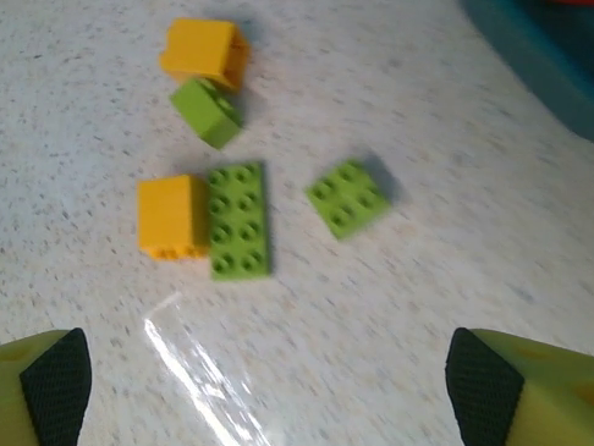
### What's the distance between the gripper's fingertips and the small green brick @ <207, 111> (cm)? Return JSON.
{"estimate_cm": 18.1}

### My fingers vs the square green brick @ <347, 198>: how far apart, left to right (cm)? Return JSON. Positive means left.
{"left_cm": -4.1}

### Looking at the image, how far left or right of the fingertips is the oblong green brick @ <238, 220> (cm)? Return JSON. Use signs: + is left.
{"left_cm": 1.4}

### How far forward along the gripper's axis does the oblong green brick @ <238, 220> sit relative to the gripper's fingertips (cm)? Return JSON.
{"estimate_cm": 15.7}

